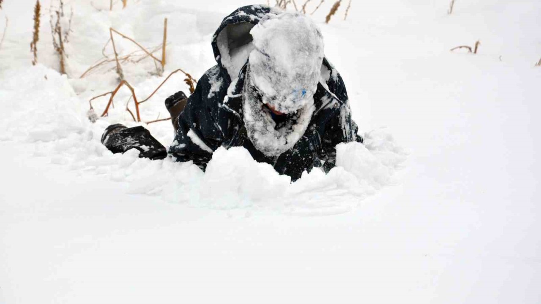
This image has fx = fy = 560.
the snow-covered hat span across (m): 0.22
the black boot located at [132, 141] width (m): 0.12
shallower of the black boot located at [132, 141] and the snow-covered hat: snow-covered hat
